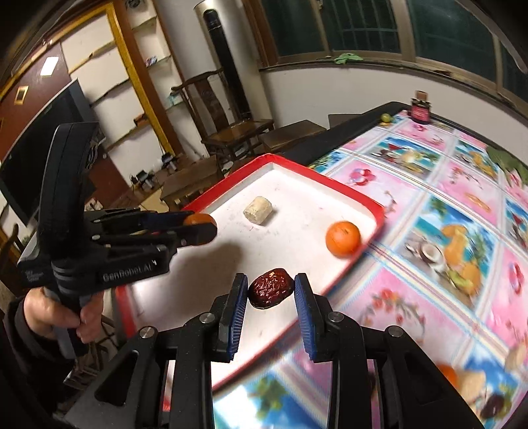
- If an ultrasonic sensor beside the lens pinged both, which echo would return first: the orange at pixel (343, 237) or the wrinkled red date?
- The wrinkled red date
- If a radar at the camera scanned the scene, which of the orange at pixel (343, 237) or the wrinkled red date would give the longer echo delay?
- The orange
